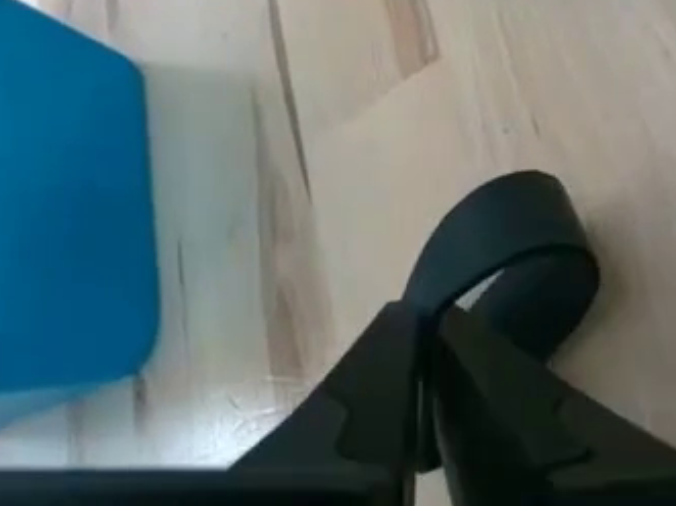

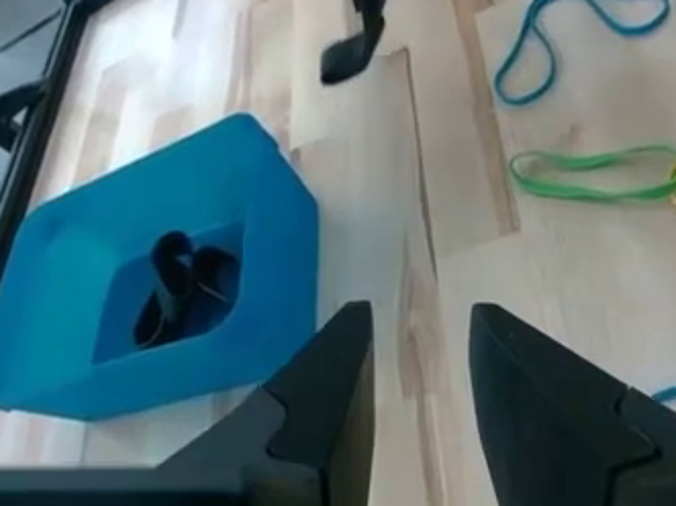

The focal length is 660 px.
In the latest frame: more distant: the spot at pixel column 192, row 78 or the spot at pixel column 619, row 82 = spot at pixel column 192, row 78
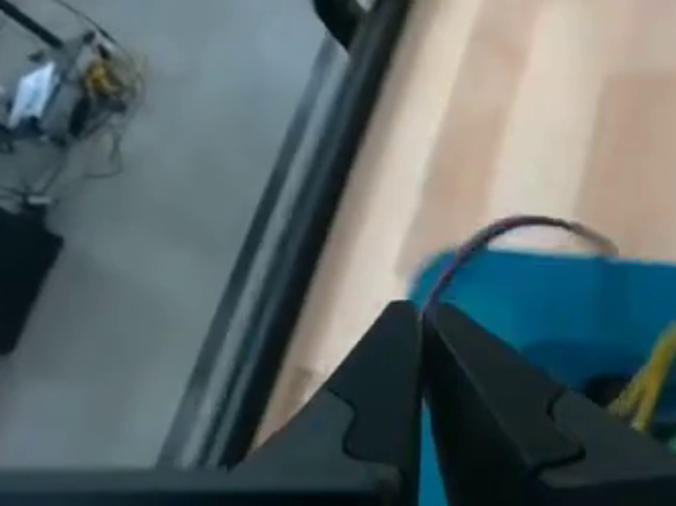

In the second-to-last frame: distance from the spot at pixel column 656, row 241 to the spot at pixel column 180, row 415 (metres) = 0.250
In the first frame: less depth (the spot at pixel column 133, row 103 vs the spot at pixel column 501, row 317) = spot at pixel column 501, row 317
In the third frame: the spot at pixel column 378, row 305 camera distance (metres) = 0.334
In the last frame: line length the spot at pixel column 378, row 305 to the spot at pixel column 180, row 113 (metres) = 2.218
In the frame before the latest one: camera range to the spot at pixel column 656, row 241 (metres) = 0.260
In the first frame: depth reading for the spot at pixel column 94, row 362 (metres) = 0.184
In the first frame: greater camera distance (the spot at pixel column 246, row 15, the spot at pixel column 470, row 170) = spot at pixel column 246, row 15
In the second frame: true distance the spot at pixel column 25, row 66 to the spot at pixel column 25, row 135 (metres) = 2.824
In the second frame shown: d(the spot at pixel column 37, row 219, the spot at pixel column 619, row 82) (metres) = 0.340
